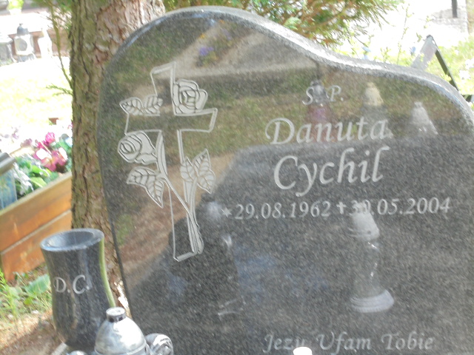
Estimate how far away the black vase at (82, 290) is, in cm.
249.7
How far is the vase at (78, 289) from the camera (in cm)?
249.7
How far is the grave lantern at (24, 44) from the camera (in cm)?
880.0
